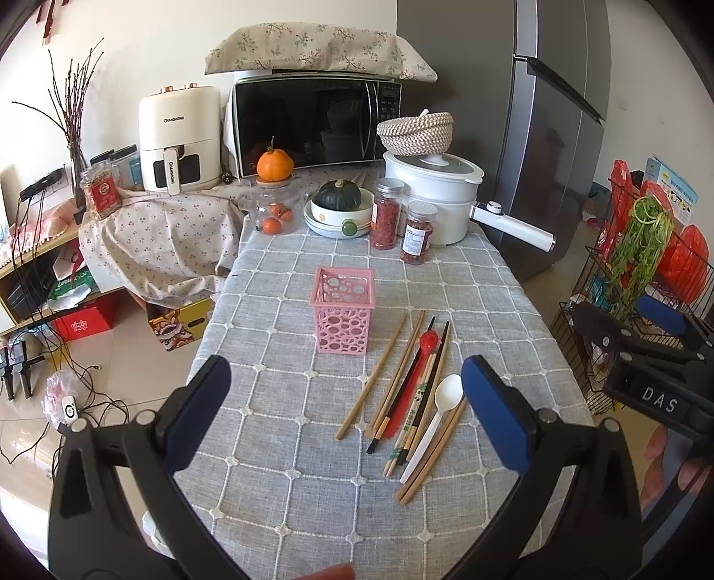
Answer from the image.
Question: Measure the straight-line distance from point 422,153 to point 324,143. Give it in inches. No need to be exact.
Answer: 11

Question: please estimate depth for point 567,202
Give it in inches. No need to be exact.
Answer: 32

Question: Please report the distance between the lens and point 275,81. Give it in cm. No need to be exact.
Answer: 50

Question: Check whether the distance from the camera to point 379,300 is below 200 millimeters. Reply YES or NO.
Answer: NO

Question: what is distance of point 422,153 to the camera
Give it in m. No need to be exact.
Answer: 0.52

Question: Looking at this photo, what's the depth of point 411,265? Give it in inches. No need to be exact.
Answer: 22

